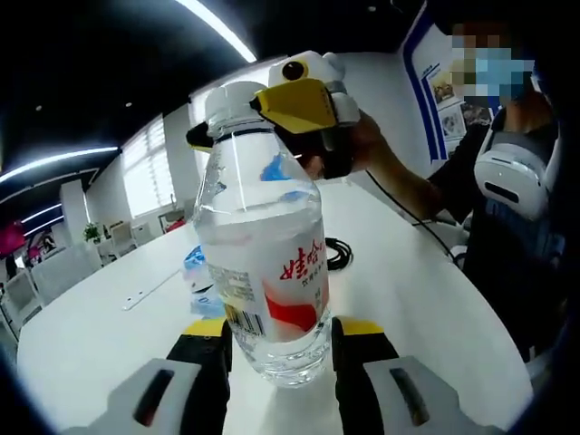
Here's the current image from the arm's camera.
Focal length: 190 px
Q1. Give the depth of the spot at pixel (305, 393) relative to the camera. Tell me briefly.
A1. Around 4.4 in.

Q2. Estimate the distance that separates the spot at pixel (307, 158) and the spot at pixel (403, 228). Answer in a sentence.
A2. My estimate is 13.2 in.

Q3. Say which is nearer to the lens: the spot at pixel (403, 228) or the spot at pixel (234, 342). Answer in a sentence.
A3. That's the spot at pixel (234, 342).

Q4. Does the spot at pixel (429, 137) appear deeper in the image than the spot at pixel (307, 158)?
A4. yes

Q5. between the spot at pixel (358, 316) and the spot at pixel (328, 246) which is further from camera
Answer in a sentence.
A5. The spot at pixel (328, 246) is further.

